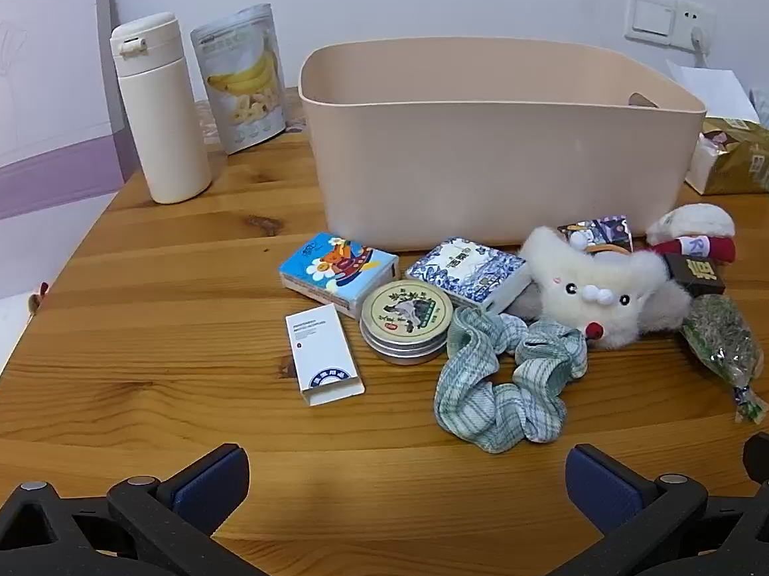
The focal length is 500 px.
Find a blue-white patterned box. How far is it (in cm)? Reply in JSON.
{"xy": [472, 272], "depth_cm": 28.3}
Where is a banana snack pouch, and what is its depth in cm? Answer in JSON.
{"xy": [243, 79], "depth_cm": 45.3}
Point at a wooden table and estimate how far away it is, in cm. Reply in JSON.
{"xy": [144, 427], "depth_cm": 24.3}
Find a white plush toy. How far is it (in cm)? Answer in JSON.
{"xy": [598, 295], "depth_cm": 25.5}
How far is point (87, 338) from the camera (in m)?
0.293
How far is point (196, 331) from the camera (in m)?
0.295
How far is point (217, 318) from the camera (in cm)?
30.3
